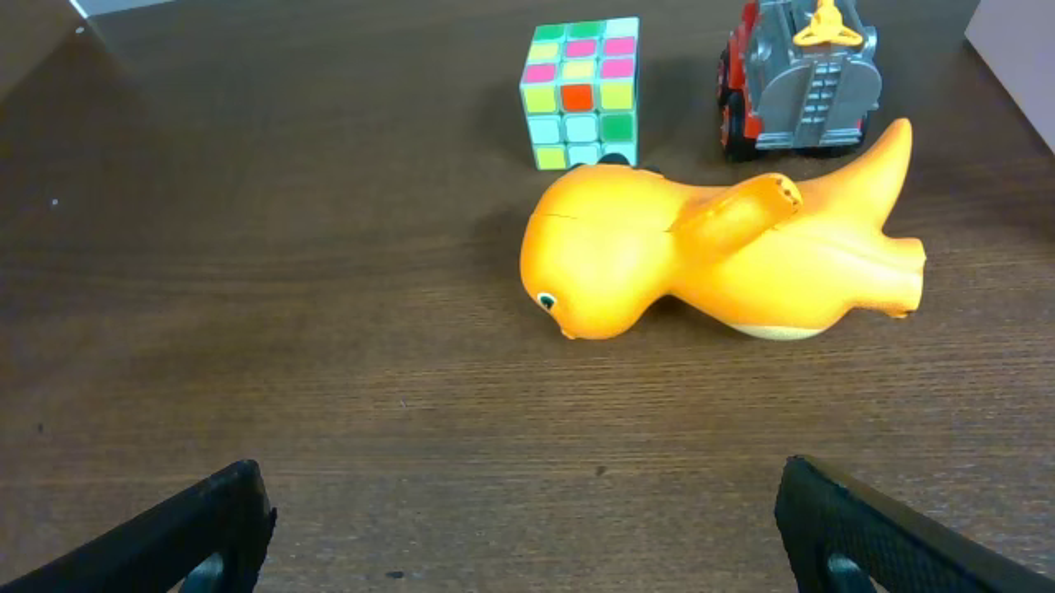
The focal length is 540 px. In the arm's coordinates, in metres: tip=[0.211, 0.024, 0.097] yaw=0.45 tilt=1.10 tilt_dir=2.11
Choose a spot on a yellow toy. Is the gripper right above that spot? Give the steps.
Yellow toy: pixel (770, 249)
Going straight down, the gripper lands at: (582, 585)
Error right in the image ≈ 0.073 m
Error up in the image ≈ 0.089 m
Image right, in the arm's axes = (cos(yaw), sin(yaw)) = (cos(0.45), sin(0.45)) = (0.900, 0.435)
Image up, in the arm's axes = (-sin(yaw), cos(yaw)) = (-0.435, 0.900)
Move = error right × image right + error up × image up = 0.073 × (0.900, 0.435) + 0.089 × (-0.435, 0.900) = (0.027, 0.112) m
Target = tip + move = (0.211, 0.024) + (0.027, 0.112) = (0.238, 0.136) m
Distance to move = √(0.027² + 0.112²) = 0.115 m
Lined up (within 0.02 m)? 0.115 ≥ 0.02, so no
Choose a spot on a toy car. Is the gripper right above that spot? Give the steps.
Toy car: pixel (800, 81)
Going straight down, the gripper lands at: (582, 585)
Error right in the image ≈ 0.107 m
Error up in the image ≈ 0.175 m
Image right, in the arm's axes = (cos(yaw), sin(yaw)) = (cos(0.45), sin(0.45)) = (0.900, 0.435)
Image up, in the arm's axes = (-sin(yaw), cos(yaw)) = (-0.435, 0.900)
Move = error right × image right + error up × image up = 0.107 × (0.900, 0.435) + 0.175 × (-0.435, 0.900) = (0.020, 0.204) m
Target = tip + move = (0.211, 0.024) + (0.020, 0.204) = (0.231, 0.228) m
Distance to move = √(0.020² + 0.204²) = 0.205 m
Lined up (within 0.02 m)? 0.205 ≥ 0.02, so no
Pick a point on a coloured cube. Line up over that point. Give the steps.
Coloured cube: pixel (581, 66)
Going straight down, the gripper lands at: (582, 585)
Error right in the image ≈ 0.016 m
Error up in the image ≈ 0.218 m
Image right, in the arm's axes = (cos(yaw), sin(yaw)) = (cos(0.45), sin(0.45)) = (0.900, 0.435)
Image up, in the arm's axes = (-sin(yaw), cos(yaw)) = (-0.435, 0.900)
Move = error right × image right + error up × image up = 0.016 × (0.900, 0.435) + 0.218 × (-0.435, 0.900) = (-0.080, 0.203) m
Target = tip + move = (0.211, 0.024) + (-0.080, 0.203) = (0.131, 0.227) m
Distance to move = √((-0.080)² + 0.203²) = 0.218 m
Lined up already (within 0.02 m)? 0.218 ≥ 0.02, so no
